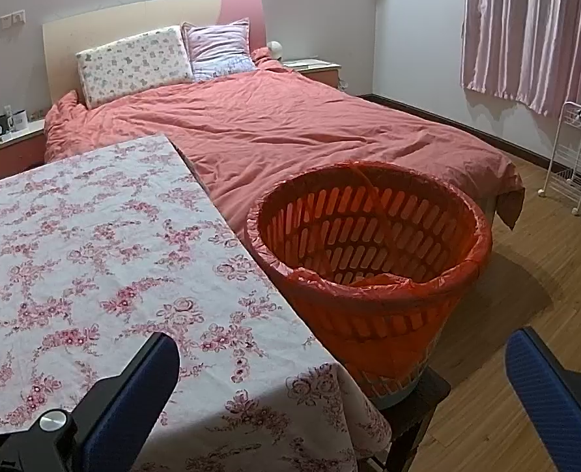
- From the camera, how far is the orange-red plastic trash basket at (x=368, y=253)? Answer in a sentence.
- The orange-red plastic trash basket at (x=368, y=253) sits about 61.4 cm away.
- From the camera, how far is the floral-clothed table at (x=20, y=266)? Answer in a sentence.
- The floral-clothed table at (x=20, y=266) sits about 37.8 cm away.
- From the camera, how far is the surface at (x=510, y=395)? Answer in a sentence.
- The surface at (x=510, y=395) sits about 97.3 cm away.
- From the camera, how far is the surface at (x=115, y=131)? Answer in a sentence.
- The surface at (x=115, y=131) sits about 158.9 cm away.
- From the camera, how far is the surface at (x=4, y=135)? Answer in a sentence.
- The surface at (x=4, y=135) sits about 186.4 cm away.
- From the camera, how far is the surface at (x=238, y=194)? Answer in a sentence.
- The surface at (x=238, y=194) sits about 102.8 cm away.
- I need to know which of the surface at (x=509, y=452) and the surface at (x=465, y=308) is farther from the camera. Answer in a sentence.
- The surface at (x=465, y=308) is the farther one.
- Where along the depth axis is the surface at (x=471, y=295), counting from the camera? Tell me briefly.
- About 134.0 cm from the camera.
